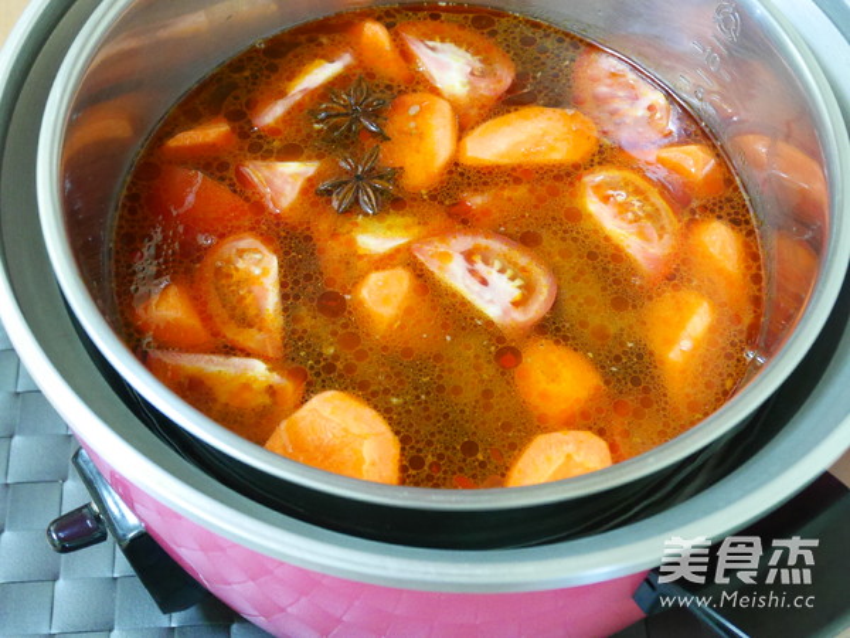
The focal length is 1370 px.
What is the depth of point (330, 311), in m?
0.466
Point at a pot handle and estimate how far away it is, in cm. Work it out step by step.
Position in the image: (126, 540)
Opposite edges: (72, 461), (194, 604)
Apparent size = √((194 - 72)² + (604 - 461)²) = 188 px
Actual size ≈ 6.4 cm
Depth = focal length · actual size / apparent size = 1370 · 6.4 / 188 = 46.6 cm
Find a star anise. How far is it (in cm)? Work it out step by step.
Position in the image: (361, 185)
Opposite edges: (319, 193), (398, 169)
Apparent size = √((398 - 319)² + (193 - 169)²) = 83 px
Actual size ≈ 3.0 cm
Depth = focal length · actual size / apparent size = 1370 · 3.0 / 83 = 49.5 cm
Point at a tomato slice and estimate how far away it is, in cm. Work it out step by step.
Position in the image: (230, 389)
Opposite edges: (146, 362), (295, 409)
Apparent size = √((295 - 146)² + (409 - 362)²) = 156 px
Actual size ≈ 5.1 cm
Depth = focal length · actual size / apparent size = 1370 · 5.1 / 156 = 44.8 cm
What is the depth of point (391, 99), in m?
0.524
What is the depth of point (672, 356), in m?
0.467
